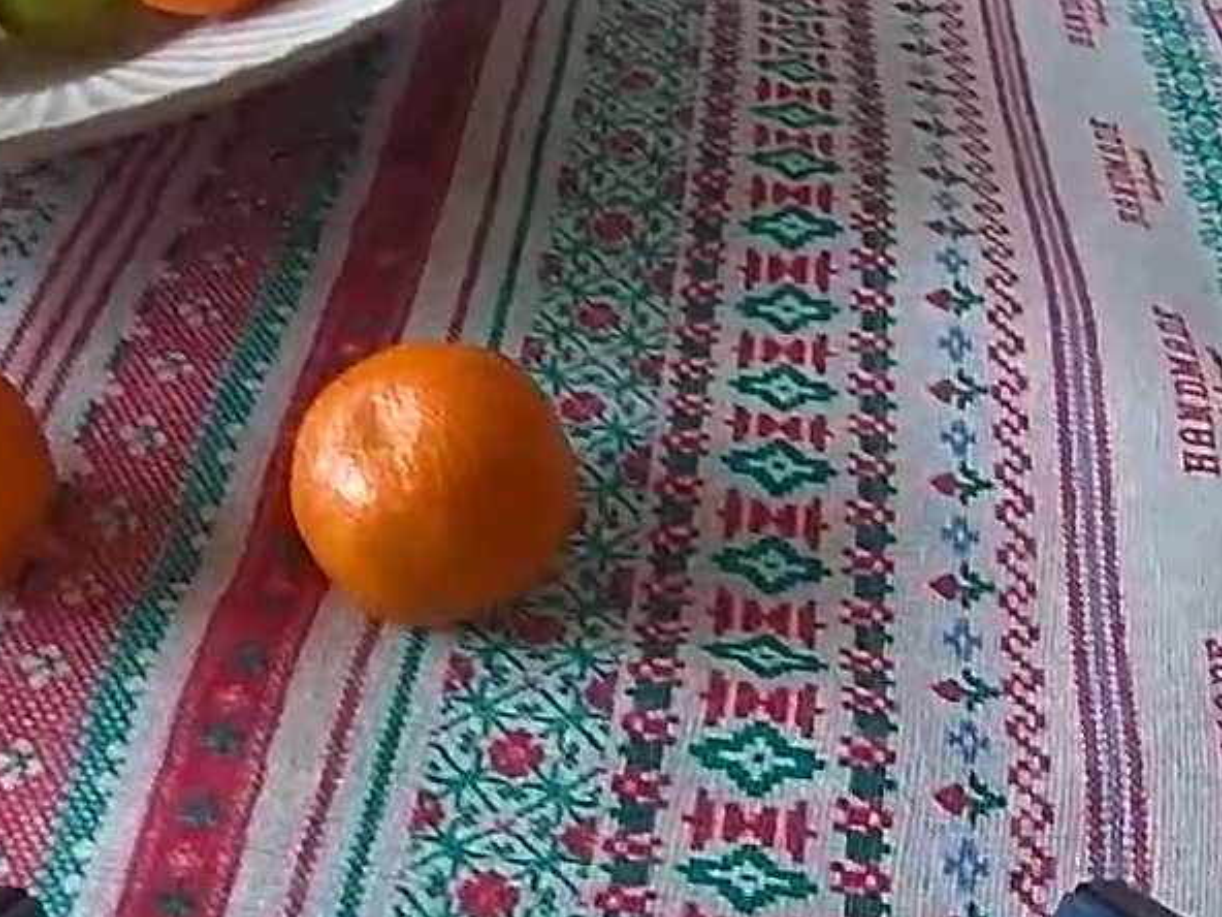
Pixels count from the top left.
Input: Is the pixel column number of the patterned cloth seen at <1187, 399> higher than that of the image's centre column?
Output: yes
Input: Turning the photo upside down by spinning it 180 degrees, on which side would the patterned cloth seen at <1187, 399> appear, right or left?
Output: left
